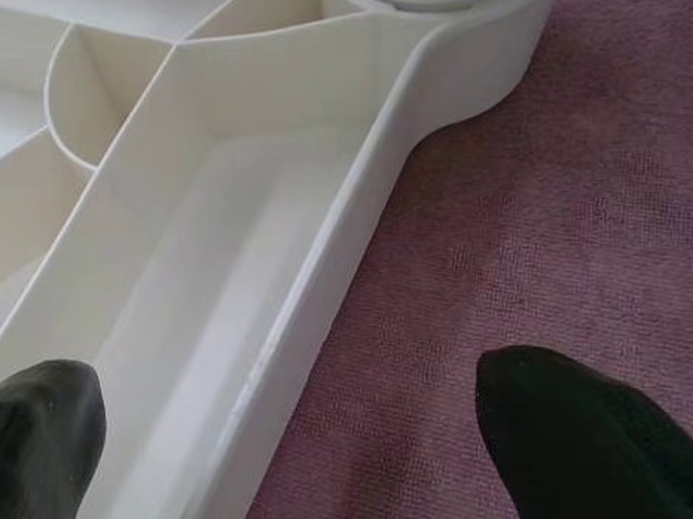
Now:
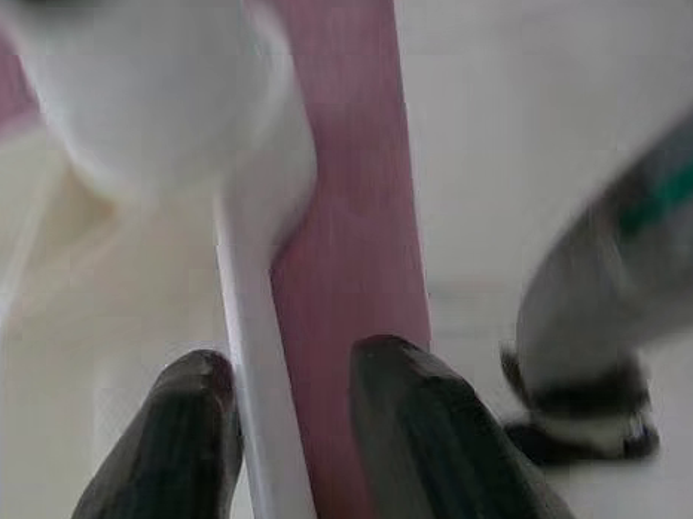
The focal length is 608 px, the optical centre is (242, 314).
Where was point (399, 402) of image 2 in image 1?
on the gripper
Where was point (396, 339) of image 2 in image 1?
on the gripper
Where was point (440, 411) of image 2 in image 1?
on the gripper
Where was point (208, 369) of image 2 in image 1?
on the gripper
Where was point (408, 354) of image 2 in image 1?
on the gripper
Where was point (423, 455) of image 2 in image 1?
on the gripper
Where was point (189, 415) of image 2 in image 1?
on the gripper
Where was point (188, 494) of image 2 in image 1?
on the gripper
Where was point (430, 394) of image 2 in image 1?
on the gripper
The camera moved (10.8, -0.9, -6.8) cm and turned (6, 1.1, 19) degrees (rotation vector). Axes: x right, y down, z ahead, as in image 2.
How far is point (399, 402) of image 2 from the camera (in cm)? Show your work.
Match in image 1: it moves with the camera, so can't triangulate
Estimated depth: about 7.5 cm
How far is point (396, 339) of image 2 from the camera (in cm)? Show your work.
Match in image 1: it moves with the camera, so can't triangulate
Estimated depth: about 9.3 cm
